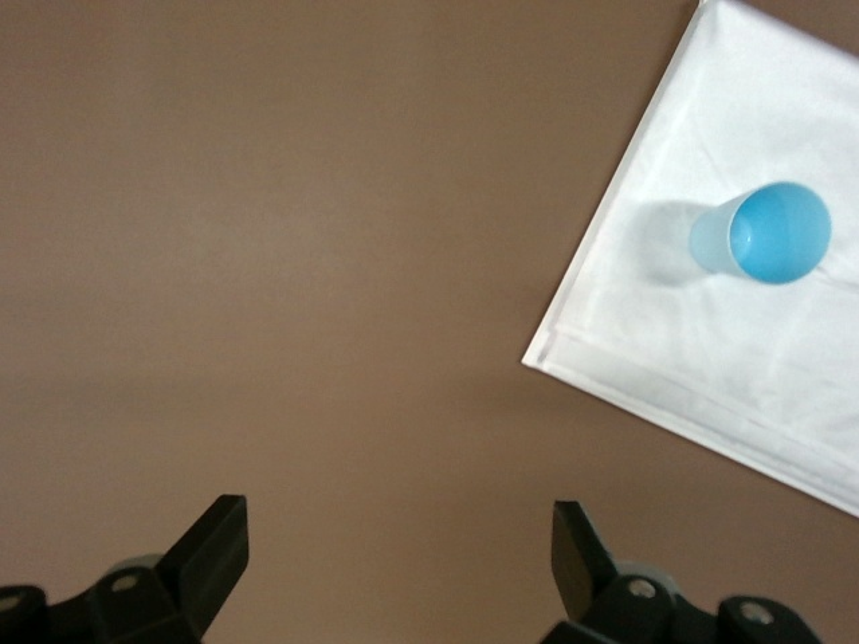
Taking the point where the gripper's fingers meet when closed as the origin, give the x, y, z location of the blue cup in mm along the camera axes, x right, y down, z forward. (292, -140, 269)
